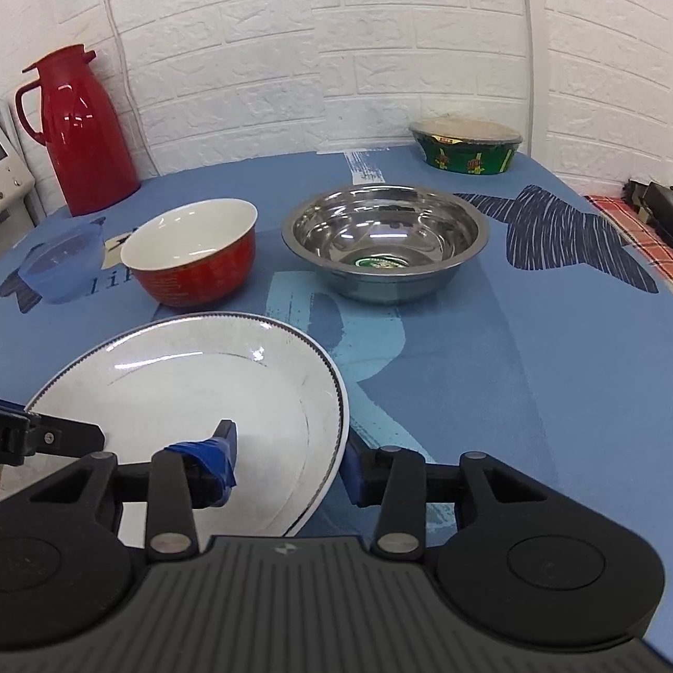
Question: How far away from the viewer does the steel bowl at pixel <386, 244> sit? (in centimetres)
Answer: 28.9

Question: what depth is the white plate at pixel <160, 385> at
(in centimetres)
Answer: 19.3

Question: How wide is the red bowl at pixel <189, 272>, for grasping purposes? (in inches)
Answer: 3.4

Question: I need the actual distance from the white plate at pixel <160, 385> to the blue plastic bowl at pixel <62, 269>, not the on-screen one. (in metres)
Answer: 0.201

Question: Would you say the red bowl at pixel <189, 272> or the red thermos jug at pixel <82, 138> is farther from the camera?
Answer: red thermos jug

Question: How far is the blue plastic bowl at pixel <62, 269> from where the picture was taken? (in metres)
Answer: 0.310

